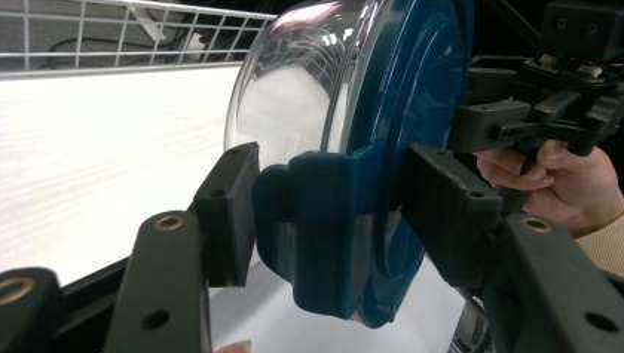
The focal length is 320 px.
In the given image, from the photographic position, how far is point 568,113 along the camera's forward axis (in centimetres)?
18.3

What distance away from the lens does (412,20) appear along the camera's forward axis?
3.87 inches

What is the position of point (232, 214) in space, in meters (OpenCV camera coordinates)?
(-0.019, 0.009, 0.078)

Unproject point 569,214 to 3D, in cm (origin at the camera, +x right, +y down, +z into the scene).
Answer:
(21.3, 3.1, 26.5)

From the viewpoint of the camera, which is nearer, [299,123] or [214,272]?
[214,272]

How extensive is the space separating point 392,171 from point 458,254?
0.108 ft

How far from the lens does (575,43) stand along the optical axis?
0.197 m

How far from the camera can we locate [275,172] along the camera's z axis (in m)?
0.098

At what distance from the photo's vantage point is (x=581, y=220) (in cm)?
26.4

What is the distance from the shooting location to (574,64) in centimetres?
20.2

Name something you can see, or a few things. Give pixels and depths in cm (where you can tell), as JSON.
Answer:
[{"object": "glass bowl", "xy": [286, 110]}, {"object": "lid latch", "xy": [317, 221], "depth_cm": 9.6}]

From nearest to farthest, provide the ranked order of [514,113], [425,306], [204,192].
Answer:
1. [204,192]
2. [514,113]
3. [425,306]

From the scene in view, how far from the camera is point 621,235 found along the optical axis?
256 mm

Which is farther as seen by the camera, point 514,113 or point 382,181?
point 514,113

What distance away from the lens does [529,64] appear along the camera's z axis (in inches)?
8.52

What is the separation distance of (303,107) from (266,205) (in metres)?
0.040
